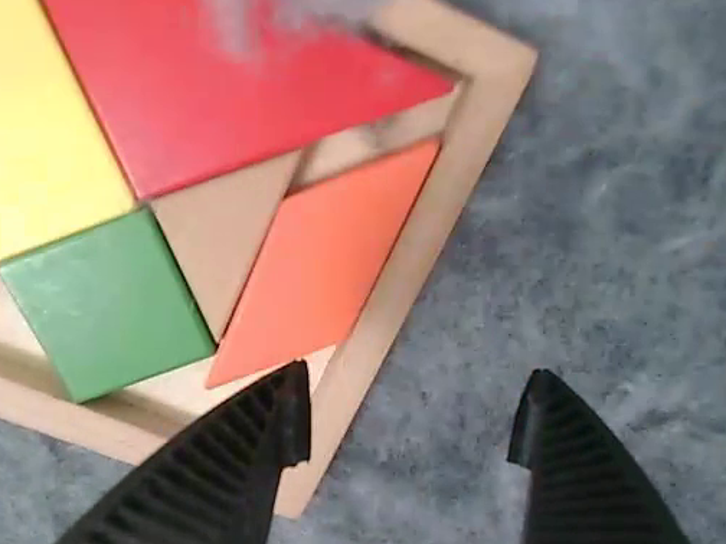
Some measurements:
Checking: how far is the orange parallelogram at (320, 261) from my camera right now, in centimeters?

Approximately 14.1 centimeters.

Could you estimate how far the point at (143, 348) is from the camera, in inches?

Approximately 5.7 inches.

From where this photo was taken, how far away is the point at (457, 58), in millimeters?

Approximately 130 millimeters.

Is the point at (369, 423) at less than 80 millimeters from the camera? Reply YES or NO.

NO.

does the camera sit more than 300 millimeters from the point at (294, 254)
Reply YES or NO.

NO.

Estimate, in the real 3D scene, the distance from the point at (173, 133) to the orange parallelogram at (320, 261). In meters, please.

Approximately 0.040 meters.

